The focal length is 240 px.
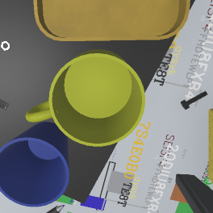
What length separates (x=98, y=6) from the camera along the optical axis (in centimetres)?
26.3

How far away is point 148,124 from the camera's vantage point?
1.014ft

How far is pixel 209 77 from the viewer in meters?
0.294

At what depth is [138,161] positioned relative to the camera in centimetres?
32.3

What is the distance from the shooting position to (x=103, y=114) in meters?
0.298

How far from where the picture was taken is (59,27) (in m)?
0.268

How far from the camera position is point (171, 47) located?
0.927 feet

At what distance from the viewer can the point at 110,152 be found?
31.7 cm

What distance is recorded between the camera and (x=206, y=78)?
0.964 ft
